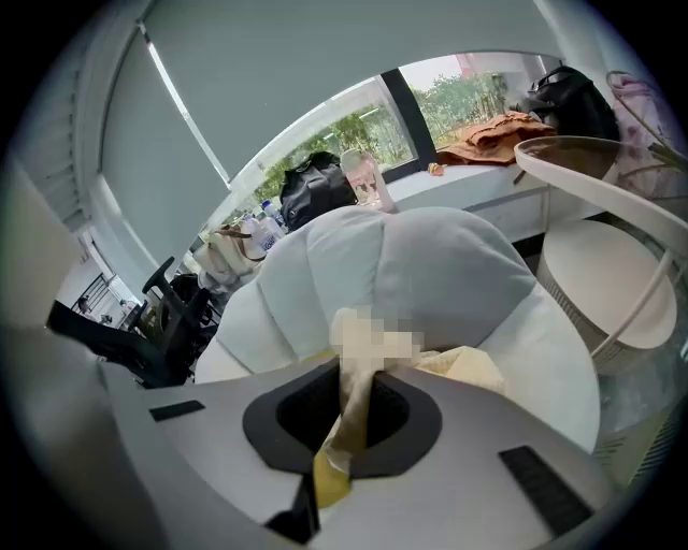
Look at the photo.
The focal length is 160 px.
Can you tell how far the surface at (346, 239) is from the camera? Approx. 35.2cm.
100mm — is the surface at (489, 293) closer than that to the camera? No.
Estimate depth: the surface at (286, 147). Approx. 69.0cm.
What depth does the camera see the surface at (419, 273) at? Approx. 22.2cm.
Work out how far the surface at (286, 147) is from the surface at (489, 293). Approx. 100.1cm.
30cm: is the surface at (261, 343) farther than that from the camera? Yes.
